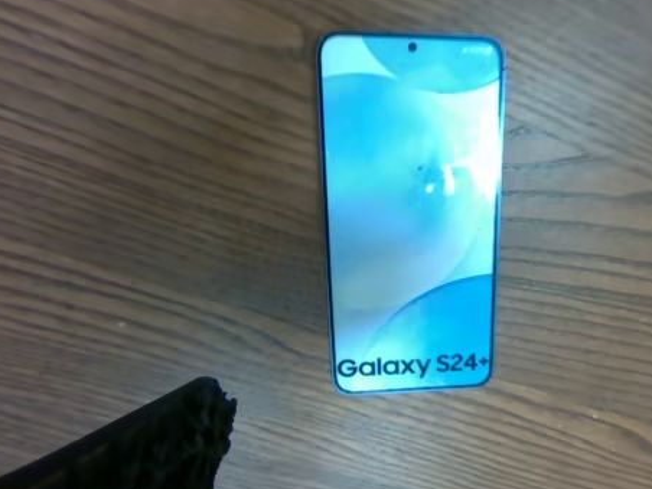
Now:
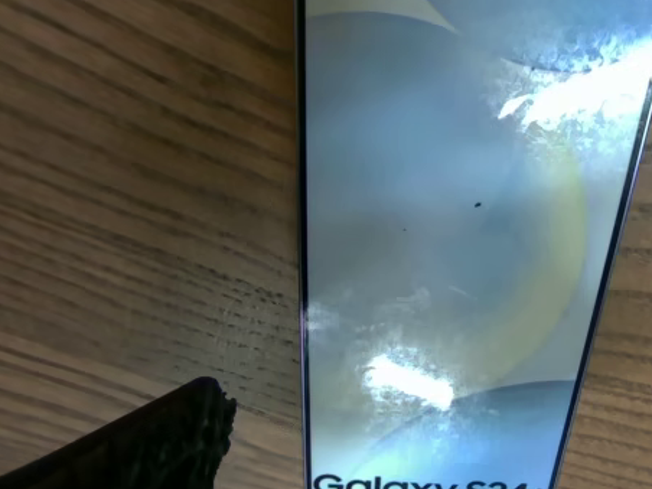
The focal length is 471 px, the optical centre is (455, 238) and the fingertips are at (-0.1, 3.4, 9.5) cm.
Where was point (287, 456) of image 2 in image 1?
[318, 357]
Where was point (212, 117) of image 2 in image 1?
[268, 134]
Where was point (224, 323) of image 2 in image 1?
[275, 262]
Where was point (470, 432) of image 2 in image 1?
[433, 318]
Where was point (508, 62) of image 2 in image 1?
[425, 92]
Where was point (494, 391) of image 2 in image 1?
[443, 286]
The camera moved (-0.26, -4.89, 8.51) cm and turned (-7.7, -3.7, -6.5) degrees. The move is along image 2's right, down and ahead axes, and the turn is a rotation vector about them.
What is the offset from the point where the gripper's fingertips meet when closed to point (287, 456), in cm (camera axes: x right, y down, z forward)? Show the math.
Match in image 1: (318, 357)
Lens distortion: small
Without the rotation = (318, 357) rotated by (7.7, 3.7, 6.5) degrees = (345, 276)
Disparity in y = 276 - 456 = -180 px
Pixels from centre = 276 - 238 = 38 px
Depth = (focal length * move down - pixels from centre * move ahead) / disparity = (471 * (-4.89) - 38 * 8.51) / (-180) = (-2303.19 - 323.38) / (-180) = -2626.57 / (-180) = 14.6 cm
Right of the camera = (x - centre x) * depth / focal length = (287 - 455) * 14.6 / 471 = -5.2 cm
Down from the camera = (y - centre y) * depth / focal length = (456 - 238) * 14.6 / 471 = 6.8 cm
Offset = (right, down, depth) - fingertips = (-5.2, 6.8, 14.6) - (-0.1, 3.4, 9.5) = (-5.1, 3.4, 5.1) cm
Between the fingers? no
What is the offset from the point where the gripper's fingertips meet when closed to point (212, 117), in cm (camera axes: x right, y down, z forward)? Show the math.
Match in image 1: (268, 134)
Lens distortion: small
Without the rotation = (268, 134) rotated by (7.7, 3.7, 6.5) degrees = (312, 49)
Disparity in x = 312 - 212 = 100 px
Pixels from centre = 312 - 455 = -143 px
Depth = (focal length * move right - pixels from centre * move ahead) / disparity = (471 * (-0.26) - (-143) * 8.51) / 100 = (-122.46 - (-1216.93)) / 100 = 1094.47 / 100 = 10.9 cm
Right of the camera = (x - centre x) * depth / focal length = (212 - 455) * 10.9 / 471 = -5.6 cm
Down from the camera = (y - centre y) * depth / focal length = (117 - 238) * 10.9 / 471 = -2.8 cm
Offset = (right, down, depth) - fingertips = (-5.6, -2.8, 10.9) - (-0.1, 3.4, 9.5) = (-5.5, -6.2, 1.4) cm
Between the fingers? no
